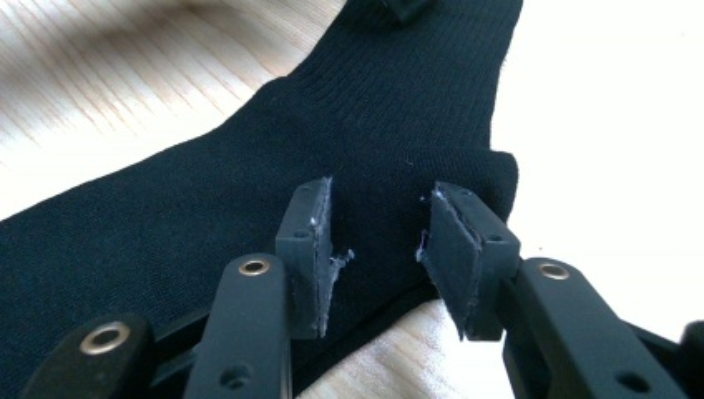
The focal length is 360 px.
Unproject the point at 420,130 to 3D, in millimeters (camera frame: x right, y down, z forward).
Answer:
(23, -23, 122)

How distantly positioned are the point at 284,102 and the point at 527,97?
10.4 cm

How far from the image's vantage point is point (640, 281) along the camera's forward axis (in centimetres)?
11.3

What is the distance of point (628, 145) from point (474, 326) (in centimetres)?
12.1

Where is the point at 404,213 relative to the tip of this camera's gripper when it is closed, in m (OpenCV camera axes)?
(0.006, -0.003, -0.012)

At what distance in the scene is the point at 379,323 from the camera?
0.087 meters

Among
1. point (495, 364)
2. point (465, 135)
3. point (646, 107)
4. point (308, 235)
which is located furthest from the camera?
point (646, 107)

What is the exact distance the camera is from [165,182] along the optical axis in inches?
3.97

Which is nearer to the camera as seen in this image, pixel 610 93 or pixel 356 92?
pixel 356 92

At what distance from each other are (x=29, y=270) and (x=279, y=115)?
79 millimetres

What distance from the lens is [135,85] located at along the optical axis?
0.142m

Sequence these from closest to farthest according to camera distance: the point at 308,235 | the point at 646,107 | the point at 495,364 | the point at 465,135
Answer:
the point at 308,235, the point at 495,364, the point at 465,135, the point at 646,107

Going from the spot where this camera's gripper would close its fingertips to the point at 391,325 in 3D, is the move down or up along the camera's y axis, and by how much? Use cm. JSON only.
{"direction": "down", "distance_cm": 2.5}

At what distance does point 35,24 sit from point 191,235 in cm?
14.4

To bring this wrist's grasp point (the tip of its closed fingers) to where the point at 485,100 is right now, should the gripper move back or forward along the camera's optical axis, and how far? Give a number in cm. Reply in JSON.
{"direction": "forward", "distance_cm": 2.4}

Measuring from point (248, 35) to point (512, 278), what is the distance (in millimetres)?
151

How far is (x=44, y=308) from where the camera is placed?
0.275 feet

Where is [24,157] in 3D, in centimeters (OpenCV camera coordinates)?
(-11.1, -1.4, 12.1)

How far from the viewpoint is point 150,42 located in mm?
157

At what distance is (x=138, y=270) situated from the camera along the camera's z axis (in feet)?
0.293

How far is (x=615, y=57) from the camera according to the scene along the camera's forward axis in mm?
175

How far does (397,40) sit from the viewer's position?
15.1cm

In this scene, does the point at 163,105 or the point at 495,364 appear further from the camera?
the point at 163,105

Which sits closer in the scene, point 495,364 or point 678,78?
point 495,364

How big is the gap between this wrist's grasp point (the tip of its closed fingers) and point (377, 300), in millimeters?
30

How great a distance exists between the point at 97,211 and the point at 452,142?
106 millimetres

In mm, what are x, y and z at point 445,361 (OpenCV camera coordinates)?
(25, 44, 97)
